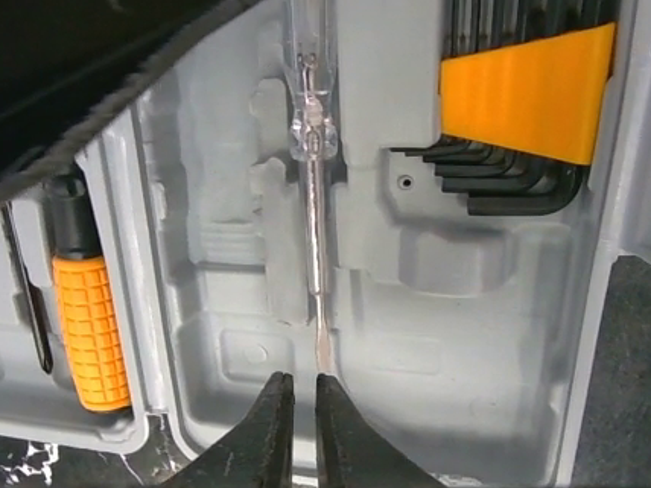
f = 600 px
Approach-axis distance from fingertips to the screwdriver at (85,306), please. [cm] 3.9
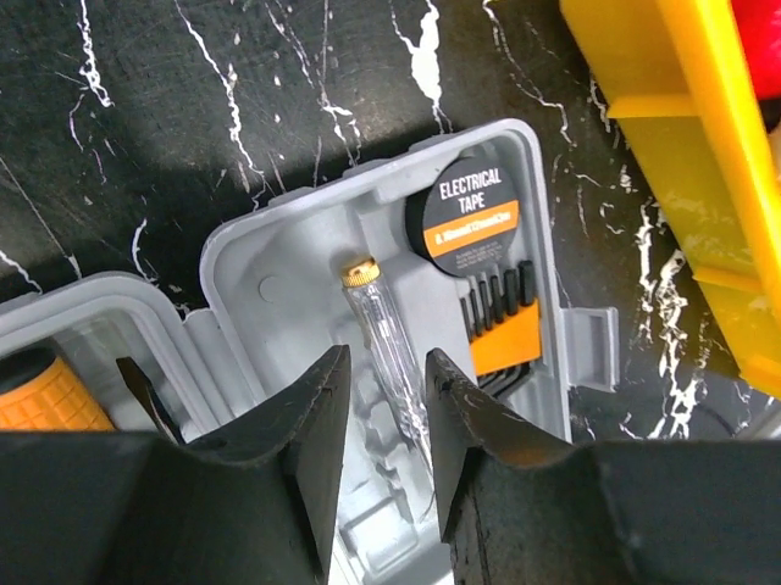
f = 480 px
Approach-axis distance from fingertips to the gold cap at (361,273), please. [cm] 2.4
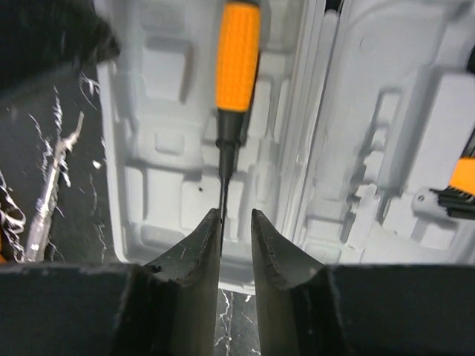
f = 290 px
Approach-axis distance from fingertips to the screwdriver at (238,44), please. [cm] 6.9
